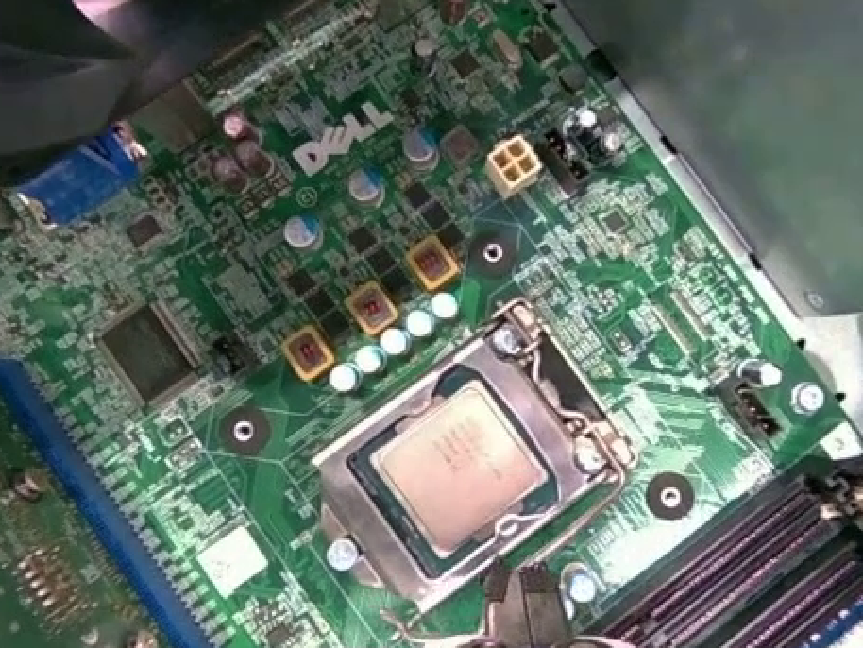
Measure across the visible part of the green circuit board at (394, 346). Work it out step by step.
Real size ~ 16.0 cm
Edge pixels: (136, 526), (663, 161)
Apparent size = sqrt((663 - 136)**2 + (526 - 161)**2) = 641 px
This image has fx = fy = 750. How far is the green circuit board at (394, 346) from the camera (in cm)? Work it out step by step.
Depth = focal length * real size / apparent size = 750 * 16.0 / 641 = 18.7 cm
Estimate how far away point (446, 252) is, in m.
0.182
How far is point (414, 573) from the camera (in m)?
0.178
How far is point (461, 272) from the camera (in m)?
0.190
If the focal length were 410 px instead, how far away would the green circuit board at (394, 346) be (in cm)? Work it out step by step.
Depth = focal length * real size / apparent size = 410 * 16.0 / 641 = 10.2 cm
